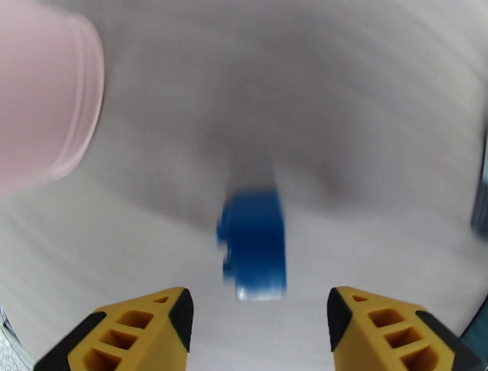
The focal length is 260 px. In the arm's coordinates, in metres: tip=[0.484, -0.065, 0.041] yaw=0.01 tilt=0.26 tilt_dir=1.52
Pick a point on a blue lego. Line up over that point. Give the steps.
Blue lego: pixel (255, 247)
Where the gripper would land: (254, 268)
Offset right in the image ≈ -0.002 m
Offset up in the image ≈ 0.027 m
Image right, in the arm's axes = (cos(yaw), sin(yaw)) = (cos(0.01), sin(0.01)) = (1.000, 0.010)
Image up, in the arm's axes = (-sin(yaw), cos(yaw)) = (-0.010, 1.000)
Move = offset right × image right + offset up × image up = -0.002 × (1.000, 0.010) + 0.027 × (-0.010, 1.000) = (-0.002, 0.027) m
Goal = tip + move = (0.484, -0.065) + (-0.002, 0.027) = (0.482, -0.038) m
Length of the move = √((-0.002)² + 0.027²) = 0.027 m
Lined up to begin with (within 0.02 m)? 0.027 ≥ 0.02, so no
